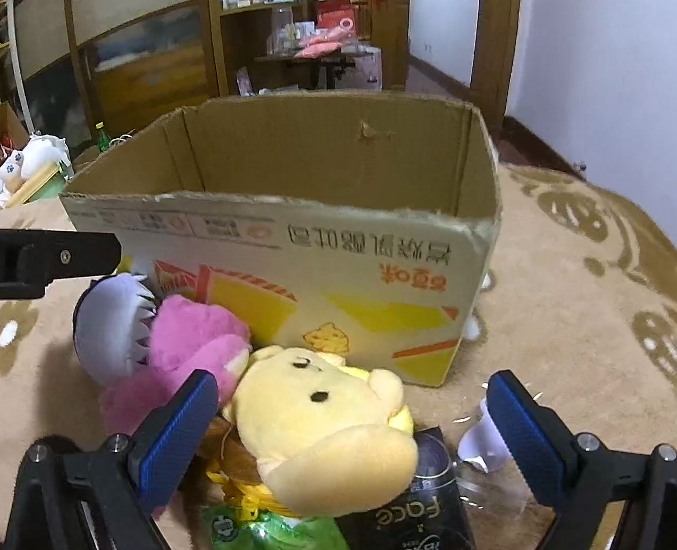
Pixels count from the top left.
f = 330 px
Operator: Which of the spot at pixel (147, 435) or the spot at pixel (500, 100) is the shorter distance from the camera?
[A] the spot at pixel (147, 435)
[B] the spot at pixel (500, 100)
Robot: A
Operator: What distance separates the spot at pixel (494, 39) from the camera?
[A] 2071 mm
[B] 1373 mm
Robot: B
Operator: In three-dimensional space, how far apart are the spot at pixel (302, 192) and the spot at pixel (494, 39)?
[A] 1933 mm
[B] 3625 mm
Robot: A
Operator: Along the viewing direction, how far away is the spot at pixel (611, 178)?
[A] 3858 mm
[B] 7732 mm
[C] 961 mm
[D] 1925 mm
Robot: C
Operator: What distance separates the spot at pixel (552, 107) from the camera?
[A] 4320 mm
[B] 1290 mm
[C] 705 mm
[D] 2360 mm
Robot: B
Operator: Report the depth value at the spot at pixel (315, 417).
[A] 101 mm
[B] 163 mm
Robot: A
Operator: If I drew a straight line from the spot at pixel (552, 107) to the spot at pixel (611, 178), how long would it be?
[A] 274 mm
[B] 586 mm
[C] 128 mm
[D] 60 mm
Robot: B
